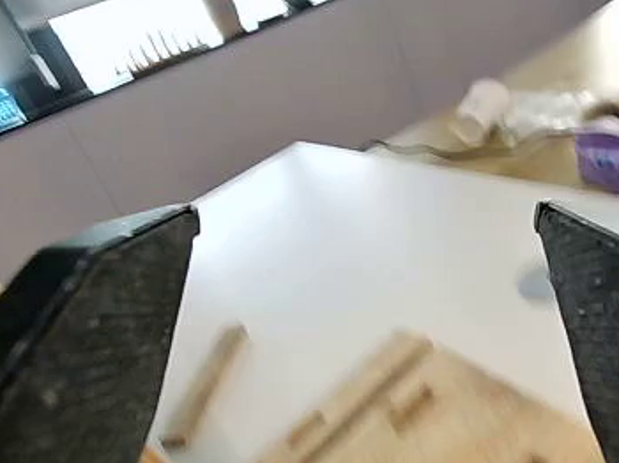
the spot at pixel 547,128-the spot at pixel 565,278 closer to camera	spot at pixel 565,278
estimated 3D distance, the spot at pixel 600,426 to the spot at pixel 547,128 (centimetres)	58.8
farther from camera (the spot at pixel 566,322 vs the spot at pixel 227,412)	spot at pixel 227,412
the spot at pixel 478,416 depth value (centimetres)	27.8
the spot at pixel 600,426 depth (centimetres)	7.9
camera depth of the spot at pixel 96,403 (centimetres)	7.2
